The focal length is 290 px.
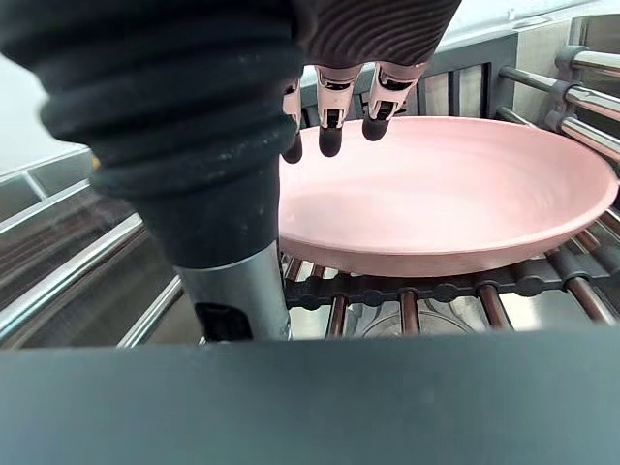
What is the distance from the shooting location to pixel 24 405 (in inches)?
1.49

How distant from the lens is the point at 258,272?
6.8 cm

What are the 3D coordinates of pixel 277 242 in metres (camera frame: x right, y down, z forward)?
(-0.006, 0.000, 0.074)

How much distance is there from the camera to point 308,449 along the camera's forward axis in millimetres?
33

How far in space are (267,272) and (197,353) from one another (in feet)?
0.096

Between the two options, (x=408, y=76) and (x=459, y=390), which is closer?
(x=459, y=390)

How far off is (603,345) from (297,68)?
0.200ft

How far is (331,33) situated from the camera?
0.203 ft

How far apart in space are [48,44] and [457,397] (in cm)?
7.4

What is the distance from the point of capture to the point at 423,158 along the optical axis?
0.806ft

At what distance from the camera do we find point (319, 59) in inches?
2.80

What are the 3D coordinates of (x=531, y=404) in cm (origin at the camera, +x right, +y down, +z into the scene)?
(2.5, 1.8, 3.2)

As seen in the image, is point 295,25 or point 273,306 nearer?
point 295,25

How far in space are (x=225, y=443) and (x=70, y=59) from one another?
5.9 cm

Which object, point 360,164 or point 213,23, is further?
point 360,164

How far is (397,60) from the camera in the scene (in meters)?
0.073

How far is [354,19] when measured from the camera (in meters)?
0.058

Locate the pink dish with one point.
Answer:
(455,193)
